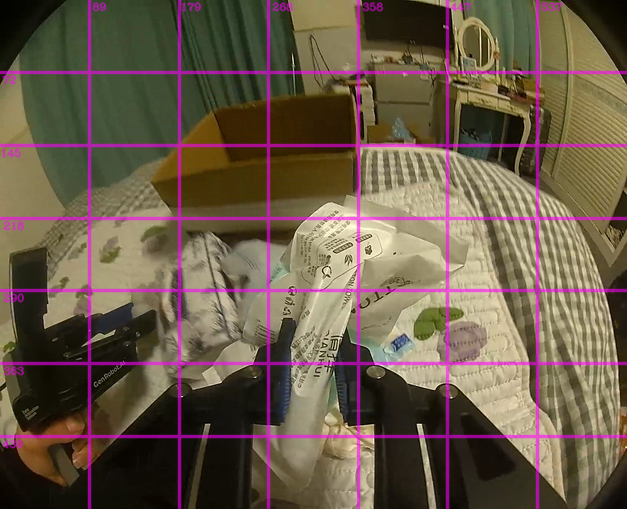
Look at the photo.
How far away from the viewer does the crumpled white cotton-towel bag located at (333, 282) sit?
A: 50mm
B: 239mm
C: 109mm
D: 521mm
C
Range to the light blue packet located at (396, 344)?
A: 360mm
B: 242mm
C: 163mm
C
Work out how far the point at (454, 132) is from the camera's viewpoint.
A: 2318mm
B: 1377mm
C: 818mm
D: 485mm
B
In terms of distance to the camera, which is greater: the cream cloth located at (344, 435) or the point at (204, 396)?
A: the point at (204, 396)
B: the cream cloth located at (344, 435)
B
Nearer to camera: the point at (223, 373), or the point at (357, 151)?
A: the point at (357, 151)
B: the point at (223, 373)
B
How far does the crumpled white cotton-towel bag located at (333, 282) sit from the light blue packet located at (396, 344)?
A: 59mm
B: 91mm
B
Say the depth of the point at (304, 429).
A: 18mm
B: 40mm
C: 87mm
C
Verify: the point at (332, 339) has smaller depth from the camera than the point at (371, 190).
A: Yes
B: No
A
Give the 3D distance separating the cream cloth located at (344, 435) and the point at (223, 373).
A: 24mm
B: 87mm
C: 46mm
B
